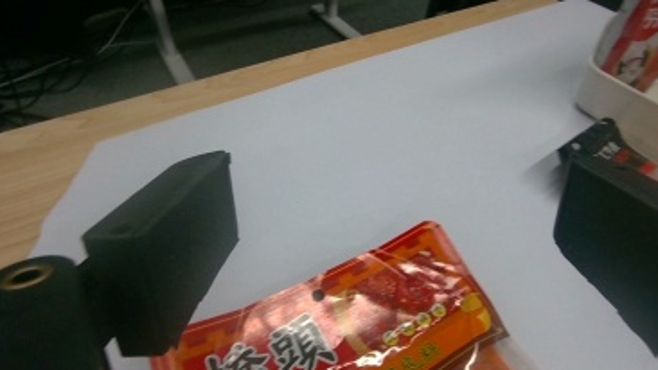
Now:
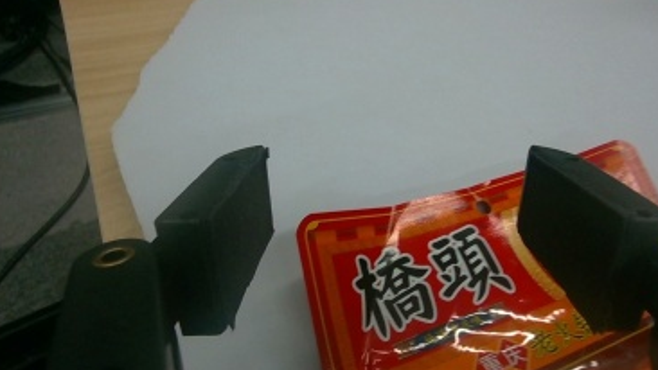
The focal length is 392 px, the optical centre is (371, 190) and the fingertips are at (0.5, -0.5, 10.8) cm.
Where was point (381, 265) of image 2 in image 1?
[230, 359]
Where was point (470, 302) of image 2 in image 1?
out of view
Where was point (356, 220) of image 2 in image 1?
[207, 327]
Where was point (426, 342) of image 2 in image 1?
out of view
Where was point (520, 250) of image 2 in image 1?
[346, 326]
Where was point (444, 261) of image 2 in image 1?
[281, 347]
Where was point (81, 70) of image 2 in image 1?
out of view
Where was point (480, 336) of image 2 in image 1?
out of view
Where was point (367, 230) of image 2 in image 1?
[217, 334]
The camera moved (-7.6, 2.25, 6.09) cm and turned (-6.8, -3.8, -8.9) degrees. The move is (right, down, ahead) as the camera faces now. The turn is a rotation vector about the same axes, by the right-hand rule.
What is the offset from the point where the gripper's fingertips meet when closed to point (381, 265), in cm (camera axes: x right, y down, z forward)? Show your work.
Match in image 1: (230, 359)
Lens distortion: small
Without the rotation = (230, 359) rotated by (6.8, 3.8, 8.9) degrees = (244, 283)
Disparity in x = 244 - 381 = -137 px
Pixels from centre = 244 - 371 = -127 px
Depth = (focal length * move right - pixels from centre * move ahead) / disparity = (392 * (-7.6) - (-127) * 6.09) / (-137) = (-2979.2 - (-773.43)) / (-137) = -2205.77 / (-137) = 16.1 cm
Right of the camera = (x - centre x) * depth / focal length = (381 - 371) * 16.1 / 392 = 0.4 cm
Down from the camera = (y - centre y) * depth / focal length = (265 - 190) * 16.1 / 392 = 3.1 cm
From the fingertips = (right, down, depth) - fingertips = (0.4, 3.1, 16.1) - (0.5, -0.5, 10.8) = (-0.1, 3.6, 5.3) cm
Would closing now pinch that exact spot? no
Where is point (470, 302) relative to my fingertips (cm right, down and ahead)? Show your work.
Match in image 1: out of view, so can't triangulate
Depth: about 15.6 cm
Right of the camera = (x - centre x) * depth / focal length = (470 - 371) * 15.6 / 392 = 3.9 cm
Down from the camera = (y - centre y) * depth / focal length = (302 - 190) * 15.6 / 392 = 4.5 cm
From the fingertips = (right, down, depth) - fingertips = (3.9, 4.5, 15.6) - (0.5, -0.5, 10.8) = (3.4, 5.0, 4.8) cm
Would closing now pinch that exact spot? no
